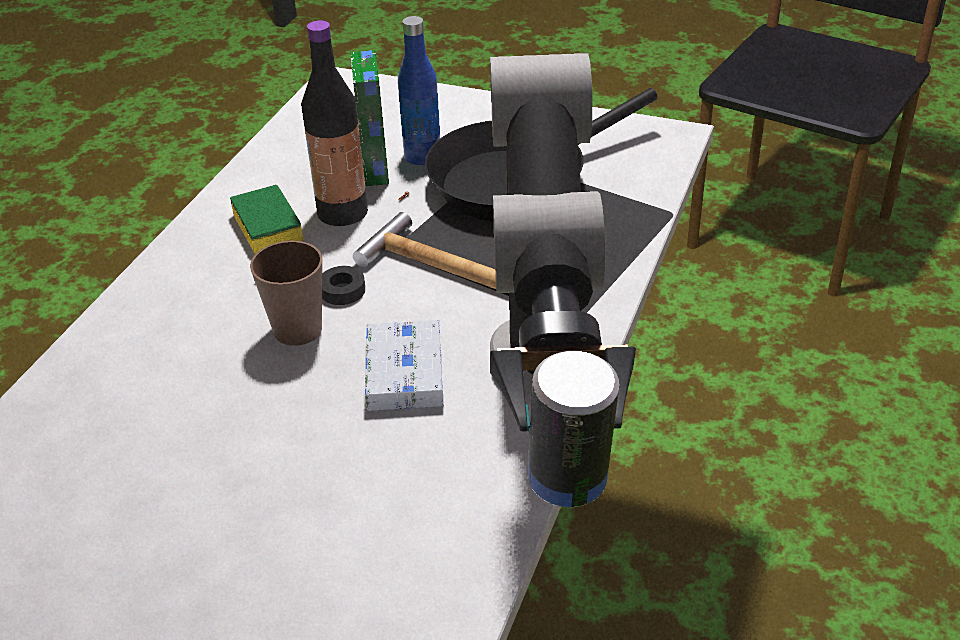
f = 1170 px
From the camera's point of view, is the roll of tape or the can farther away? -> The roll of tape.
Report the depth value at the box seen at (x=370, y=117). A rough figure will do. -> Approx. 1.7 m.
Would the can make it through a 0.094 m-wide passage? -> Yes.
